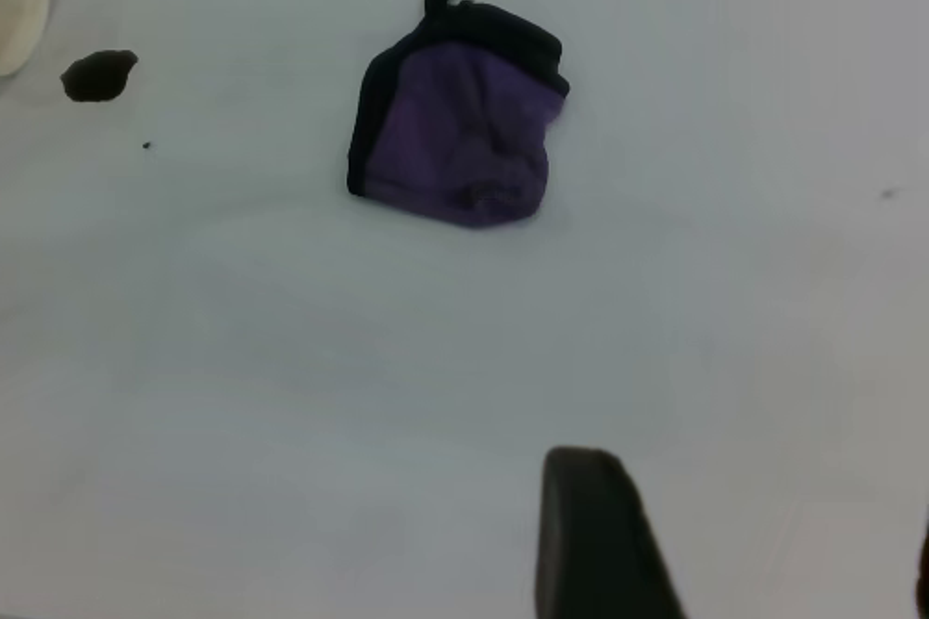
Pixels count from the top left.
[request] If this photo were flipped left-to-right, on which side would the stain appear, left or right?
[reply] Right
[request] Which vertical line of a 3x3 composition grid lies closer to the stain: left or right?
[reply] Left
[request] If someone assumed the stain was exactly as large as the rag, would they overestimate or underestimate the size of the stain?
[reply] Overestimate
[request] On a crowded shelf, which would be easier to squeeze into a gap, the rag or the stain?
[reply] The stain
